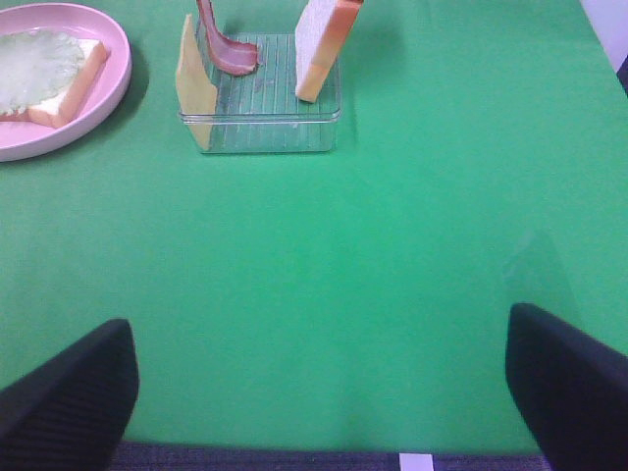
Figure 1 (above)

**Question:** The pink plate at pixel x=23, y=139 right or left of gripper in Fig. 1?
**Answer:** Left

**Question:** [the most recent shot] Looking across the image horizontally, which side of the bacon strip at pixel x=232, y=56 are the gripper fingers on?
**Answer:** Right

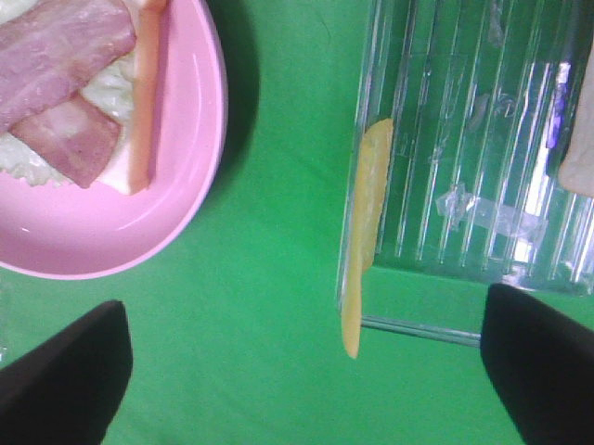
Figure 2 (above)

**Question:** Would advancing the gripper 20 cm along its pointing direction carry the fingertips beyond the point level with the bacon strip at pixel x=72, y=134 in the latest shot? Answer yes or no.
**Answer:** Yes

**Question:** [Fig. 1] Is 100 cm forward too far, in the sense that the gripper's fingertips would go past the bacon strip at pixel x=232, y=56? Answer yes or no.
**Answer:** Yes

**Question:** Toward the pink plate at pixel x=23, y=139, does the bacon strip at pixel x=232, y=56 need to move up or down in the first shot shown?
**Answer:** Down

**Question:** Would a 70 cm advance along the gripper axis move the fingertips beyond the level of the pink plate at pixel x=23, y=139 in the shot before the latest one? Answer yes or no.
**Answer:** Yes

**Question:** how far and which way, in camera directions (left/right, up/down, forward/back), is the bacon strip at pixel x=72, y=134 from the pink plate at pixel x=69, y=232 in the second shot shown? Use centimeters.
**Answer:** Right by 2.1 cm / up by 5.1 cm / back by 3.9 cm

